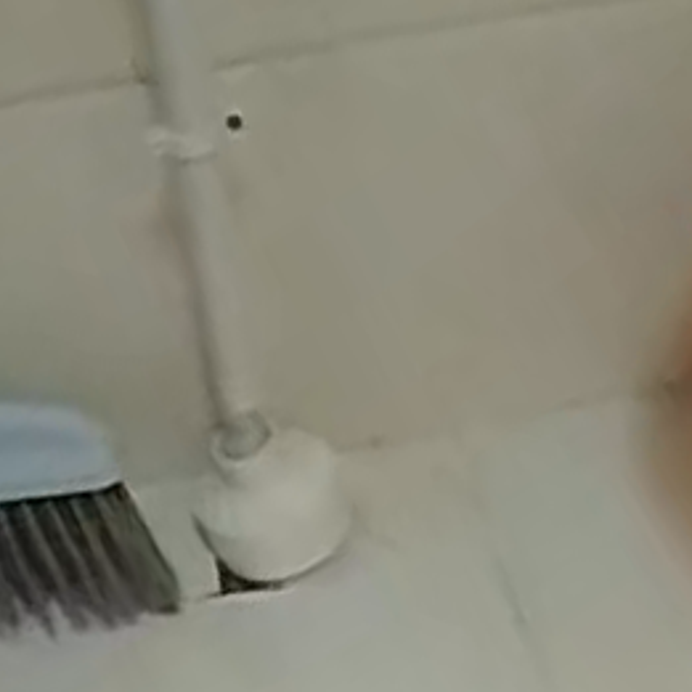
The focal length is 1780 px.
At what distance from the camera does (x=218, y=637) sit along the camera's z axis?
0.978 meters

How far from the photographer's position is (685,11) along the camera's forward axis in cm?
92.6

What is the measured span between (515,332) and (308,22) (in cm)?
22.9

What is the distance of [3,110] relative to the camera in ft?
2.902

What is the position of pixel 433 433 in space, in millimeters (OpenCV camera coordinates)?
(52, 52, 1049)

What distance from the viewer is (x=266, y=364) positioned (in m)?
0.983

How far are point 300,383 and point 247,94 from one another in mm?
173

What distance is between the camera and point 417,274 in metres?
0.985

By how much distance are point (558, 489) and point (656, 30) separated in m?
0.258

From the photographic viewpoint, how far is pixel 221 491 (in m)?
0.977

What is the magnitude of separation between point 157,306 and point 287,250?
81mm

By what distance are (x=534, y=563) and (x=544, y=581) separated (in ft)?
0.041

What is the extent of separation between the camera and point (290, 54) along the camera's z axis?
35.85 inches

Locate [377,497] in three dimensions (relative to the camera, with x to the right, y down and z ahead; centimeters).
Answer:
(1.8, 8.7, 102.5)

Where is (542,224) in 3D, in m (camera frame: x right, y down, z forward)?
(0.109, -0.068, 0.987)

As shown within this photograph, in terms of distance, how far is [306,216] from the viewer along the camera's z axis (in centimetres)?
93.7

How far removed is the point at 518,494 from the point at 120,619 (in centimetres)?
23.2

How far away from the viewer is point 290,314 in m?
0.971
